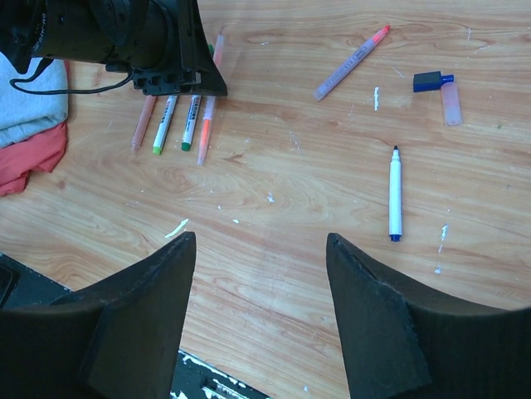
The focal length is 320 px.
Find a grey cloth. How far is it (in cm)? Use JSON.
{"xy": [26, 114], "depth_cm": 45.1}
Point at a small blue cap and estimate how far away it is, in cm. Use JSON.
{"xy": [430, 81], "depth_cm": 29.3}
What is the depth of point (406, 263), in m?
0.269
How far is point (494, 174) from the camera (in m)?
0.265
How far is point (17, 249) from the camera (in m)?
0.435
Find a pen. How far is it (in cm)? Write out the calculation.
Pixel: (333, 81)
Edge pixels: (315, 98), (389, 25)
Apparent size = √((389 - 315)² + (98 - 25)²) = 104 px
Real size ≈ 10.6 cm
Depth = focal length × real size / apparent size = 320 × 10.6 / 104 = 32.6 cm
